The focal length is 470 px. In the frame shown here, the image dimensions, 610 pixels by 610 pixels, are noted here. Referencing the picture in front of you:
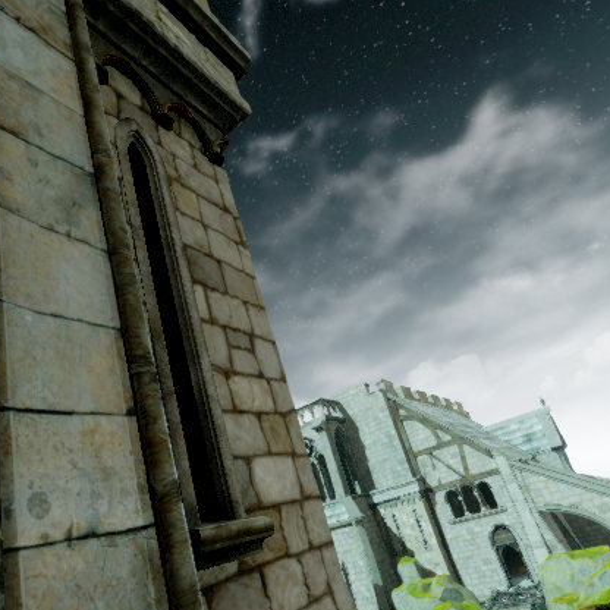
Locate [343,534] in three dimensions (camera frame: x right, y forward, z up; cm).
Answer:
(232, 2708, -1390)

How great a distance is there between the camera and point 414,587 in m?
24.2

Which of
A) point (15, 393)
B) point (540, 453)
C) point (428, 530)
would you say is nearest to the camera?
point (15, 393)

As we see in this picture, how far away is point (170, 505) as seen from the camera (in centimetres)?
124

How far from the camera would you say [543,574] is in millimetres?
20825

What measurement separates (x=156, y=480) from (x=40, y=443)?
1.11ft

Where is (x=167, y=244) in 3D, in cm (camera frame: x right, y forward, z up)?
(-82, 278, 35)

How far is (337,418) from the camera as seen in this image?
1254 inches

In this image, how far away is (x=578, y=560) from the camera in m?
19.8

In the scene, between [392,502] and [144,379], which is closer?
[144,379]

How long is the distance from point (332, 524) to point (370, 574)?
348 centimetres

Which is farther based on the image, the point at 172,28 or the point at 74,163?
the point at 172,28

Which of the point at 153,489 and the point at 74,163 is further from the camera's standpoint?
the point at 74,163

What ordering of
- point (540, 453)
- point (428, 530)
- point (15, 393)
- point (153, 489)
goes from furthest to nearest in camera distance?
1. point (540, 453)
2. point (428, 530)
3. point (153, 489)
4. point (15, 393)

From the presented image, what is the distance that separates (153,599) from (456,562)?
3163cm

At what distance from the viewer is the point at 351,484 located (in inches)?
1380

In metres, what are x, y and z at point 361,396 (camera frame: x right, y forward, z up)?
(3.87, 32.72, -6.57)

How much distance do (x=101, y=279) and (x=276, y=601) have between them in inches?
65.1

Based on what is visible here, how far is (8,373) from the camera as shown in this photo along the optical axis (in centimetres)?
108

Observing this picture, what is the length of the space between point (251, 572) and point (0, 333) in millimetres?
1546

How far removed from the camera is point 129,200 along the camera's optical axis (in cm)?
262

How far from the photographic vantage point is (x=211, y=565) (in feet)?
5.82

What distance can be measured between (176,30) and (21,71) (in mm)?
2533
